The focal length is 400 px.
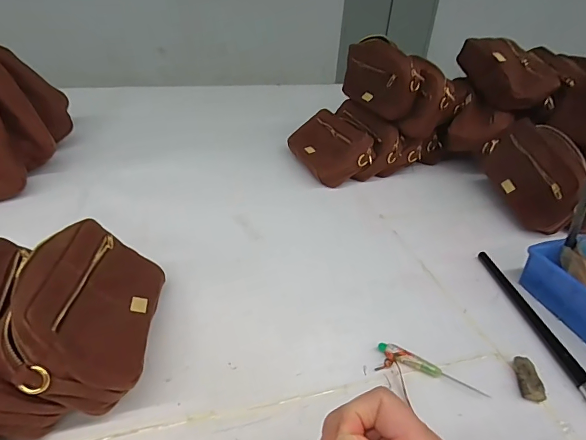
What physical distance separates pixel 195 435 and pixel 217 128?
2.501ft

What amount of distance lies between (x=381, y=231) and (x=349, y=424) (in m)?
0.484

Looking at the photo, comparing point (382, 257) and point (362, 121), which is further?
point (362, 121)

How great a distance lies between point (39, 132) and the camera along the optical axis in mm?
737

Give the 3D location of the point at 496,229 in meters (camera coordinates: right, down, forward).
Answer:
(0.344, 0.017, 0.675)

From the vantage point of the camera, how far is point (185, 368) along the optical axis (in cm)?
42.6

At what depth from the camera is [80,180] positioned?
75.3 centimetres

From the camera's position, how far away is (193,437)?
0.364 meters

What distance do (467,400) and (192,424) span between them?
275 millimetres

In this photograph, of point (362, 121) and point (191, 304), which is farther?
point (362, 121)

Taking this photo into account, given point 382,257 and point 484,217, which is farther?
point 484,217

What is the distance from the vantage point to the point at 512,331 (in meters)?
0.494

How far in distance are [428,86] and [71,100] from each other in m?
0.794

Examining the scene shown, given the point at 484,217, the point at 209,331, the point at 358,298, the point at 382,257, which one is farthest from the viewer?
the point at 484,217

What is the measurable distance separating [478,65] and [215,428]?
835 mm

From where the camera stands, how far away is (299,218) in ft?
2.332

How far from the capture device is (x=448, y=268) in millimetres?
591

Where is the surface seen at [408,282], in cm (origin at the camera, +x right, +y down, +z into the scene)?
(16.6, 9.0, 57.3)

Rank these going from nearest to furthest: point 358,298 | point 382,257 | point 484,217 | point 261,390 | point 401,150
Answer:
point 261,390 < point 358,298 < point 382,257 < point 484,217 < point 401,150

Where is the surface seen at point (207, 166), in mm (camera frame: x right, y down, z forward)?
(-185, -116, 861)

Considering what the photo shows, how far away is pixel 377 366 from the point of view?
438 mm

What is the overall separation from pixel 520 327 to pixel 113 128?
871 millimetres

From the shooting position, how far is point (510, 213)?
73.0 centimetres
